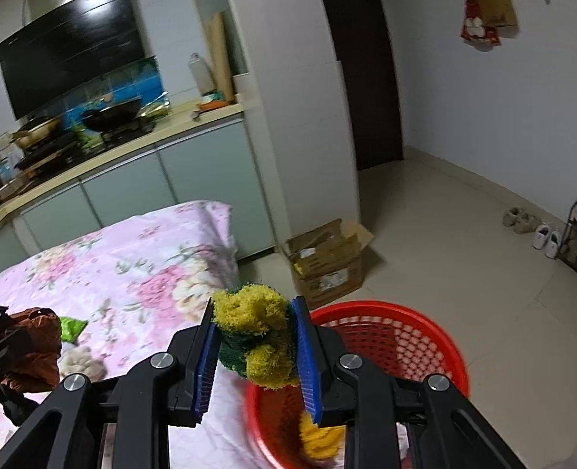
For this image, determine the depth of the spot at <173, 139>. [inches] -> Estimated at 42.0 inches.
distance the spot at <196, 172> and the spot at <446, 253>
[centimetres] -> Just about 120.6 centimetres.
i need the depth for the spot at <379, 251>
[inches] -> 54.6 inches.
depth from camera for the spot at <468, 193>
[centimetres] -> The camera is 166.0 centimetres from the spot at <468, 193>.
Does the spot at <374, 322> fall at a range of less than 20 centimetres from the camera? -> no
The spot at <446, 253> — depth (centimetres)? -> I'd say 126.9 centimetres.
